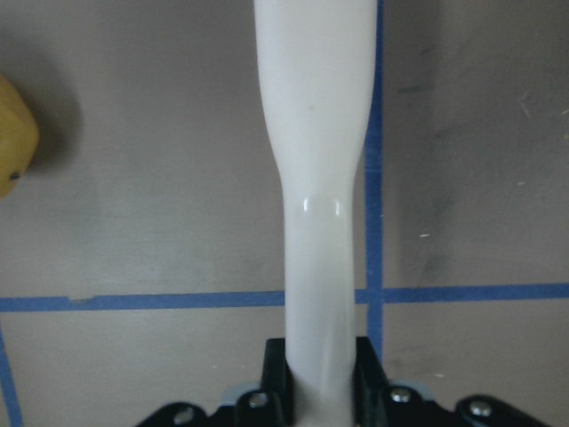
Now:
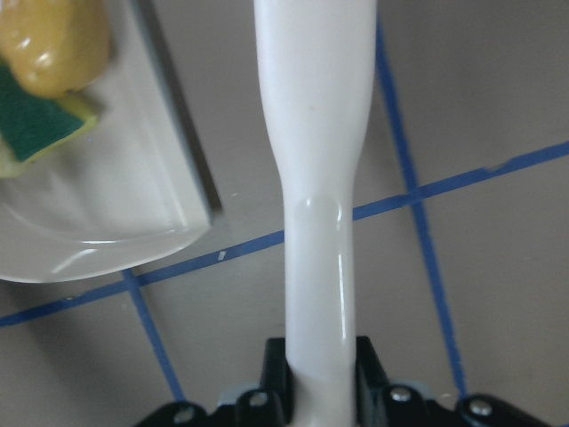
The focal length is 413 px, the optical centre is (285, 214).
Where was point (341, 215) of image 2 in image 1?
moved
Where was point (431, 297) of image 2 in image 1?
[5, 415]
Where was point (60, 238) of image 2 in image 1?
out of view
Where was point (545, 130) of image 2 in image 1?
[135, 273]
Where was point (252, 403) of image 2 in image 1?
on the gripper
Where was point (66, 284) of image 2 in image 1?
out of view
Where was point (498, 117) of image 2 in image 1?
[83, 245]
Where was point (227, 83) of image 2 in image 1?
out of view
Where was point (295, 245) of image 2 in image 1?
moved
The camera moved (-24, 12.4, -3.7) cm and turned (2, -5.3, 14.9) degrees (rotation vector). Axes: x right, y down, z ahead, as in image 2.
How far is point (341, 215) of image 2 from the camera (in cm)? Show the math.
In image 1: it moved, so can't triangulate
Estimated depth: about 14.6 cm
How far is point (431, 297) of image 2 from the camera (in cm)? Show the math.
In image 1: (5, 415)
Lens distortion: small
Corrected for the turn = (5, 415) rotated by (-2, 5.3, -14.9) degrees = (112, 481)
Parallax in x = 112 - 431 = -319 px
Pixels from centre = 112 - 285 = -173 px
Depth = (focal length * move right - pixels from centre * move ahead) / parallax = (413 * (-24) - (-173) * (-3.7)) / (-319) = (-9912 - 640.1) / (-319) = -10552.1 / (-319) = 33.1 cm
